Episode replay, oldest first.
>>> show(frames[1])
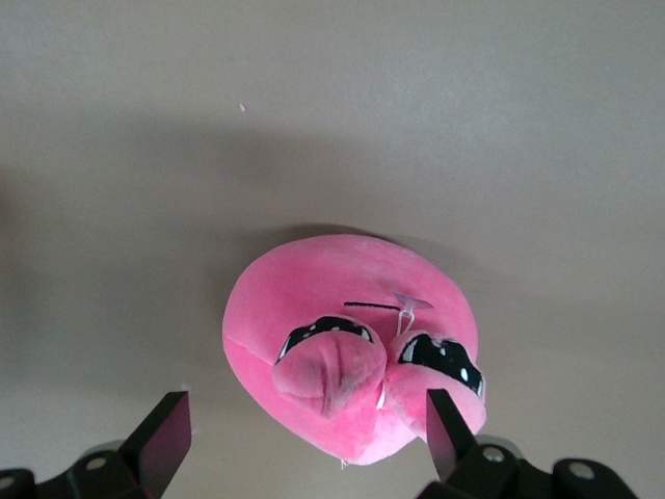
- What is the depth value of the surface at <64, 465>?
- 44 centimetres
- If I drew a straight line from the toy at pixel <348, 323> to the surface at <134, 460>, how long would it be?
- 11 centimetres
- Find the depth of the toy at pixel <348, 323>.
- 20 centimetres
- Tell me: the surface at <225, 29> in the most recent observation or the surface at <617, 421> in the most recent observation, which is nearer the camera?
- the surface at <225, 29> in the most recent observation
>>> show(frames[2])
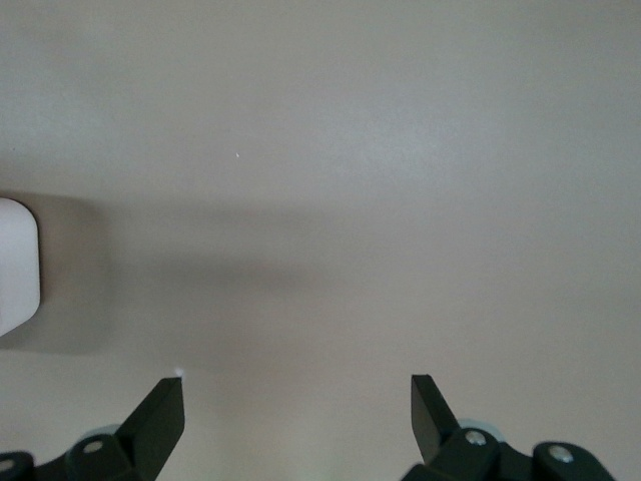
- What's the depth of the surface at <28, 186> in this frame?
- 58 centimetres
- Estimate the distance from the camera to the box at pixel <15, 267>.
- 53 centimetres
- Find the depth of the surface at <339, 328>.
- 61 centimetres
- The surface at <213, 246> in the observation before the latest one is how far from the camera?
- 36 centimetres
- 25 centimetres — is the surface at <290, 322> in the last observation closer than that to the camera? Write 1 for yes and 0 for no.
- 0
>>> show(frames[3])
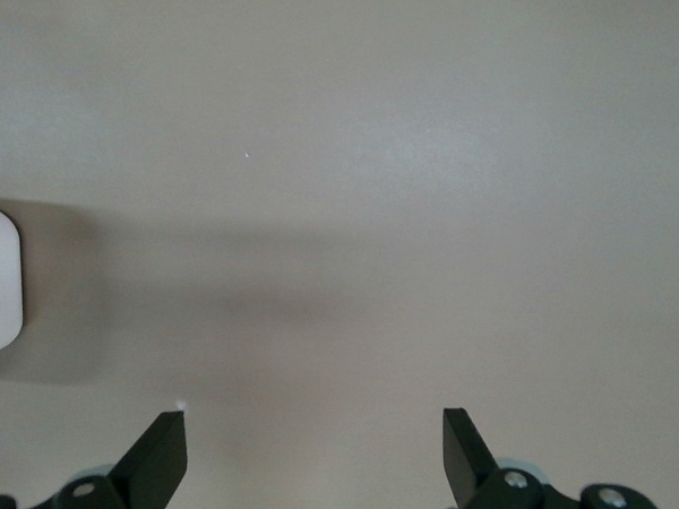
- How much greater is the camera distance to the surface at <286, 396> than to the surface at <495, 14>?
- 9 centimetres
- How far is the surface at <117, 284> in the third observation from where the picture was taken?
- 60 centimetres
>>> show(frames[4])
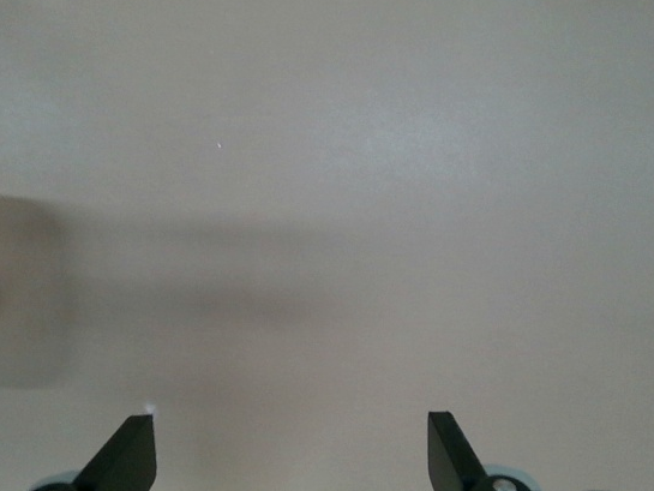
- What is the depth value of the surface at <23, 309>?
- 60 centimetres
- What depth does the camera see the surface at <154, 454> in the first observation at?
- 12 centimetres
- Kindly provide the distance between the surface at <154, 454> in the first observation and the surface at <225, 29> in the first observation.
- 30 centimetres
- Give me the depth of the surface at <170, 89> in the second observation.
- 55 centimetres
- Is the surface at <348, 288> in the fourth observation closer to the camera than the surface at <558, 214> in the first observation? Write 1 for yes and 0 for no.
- 0
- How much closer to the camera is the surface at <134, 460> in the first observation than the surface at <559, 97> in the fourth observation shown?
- 44 centimetres
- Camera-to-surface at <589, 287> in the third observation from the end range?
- 59 centimetres
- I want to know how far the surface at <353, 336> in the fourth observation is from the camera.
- 60 centimetres
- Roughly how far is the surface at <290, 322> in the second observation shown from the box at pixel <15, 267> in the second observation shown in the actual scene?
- 40 centimetres
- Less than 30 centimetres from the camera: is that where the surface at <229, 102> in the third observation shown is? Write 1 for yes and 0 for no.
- 0
